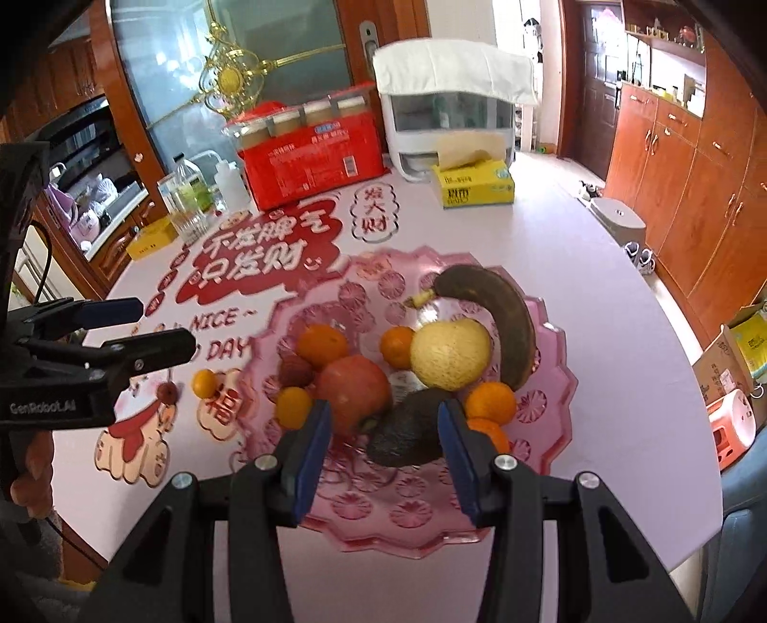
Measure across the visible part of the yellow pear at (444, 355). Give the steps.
True size ≈ 6.7 cm
Opposite edges: (410, 359), (492, 351)
Size in pixels = sqrt((492 - 410)^2 + (359 - 351)^2) = 82 px
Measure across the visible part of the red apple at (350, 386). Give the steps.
True size ≈ 5.4 cm
Opposite edges: (336, 360), (368, 418)
Size in pixels = sqrt((368 - 336)^2 + (418 - 360)^2) = 66 px
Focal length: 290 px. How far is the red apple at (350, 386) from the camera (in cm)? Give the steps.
Depth = focal length * true size / size in pixels = 290 * 5.4 / 66 = 23.7 cm
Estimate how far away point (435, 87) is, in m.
0.356
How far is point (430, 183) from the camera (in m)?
0.535
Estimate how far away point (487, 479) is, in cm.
7.1
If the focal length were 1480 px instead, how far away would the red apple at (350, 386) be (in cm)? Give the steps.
Depth = focal length * true size / size in pixels = 1480 * 5.4 / 66 = 121.1 cm
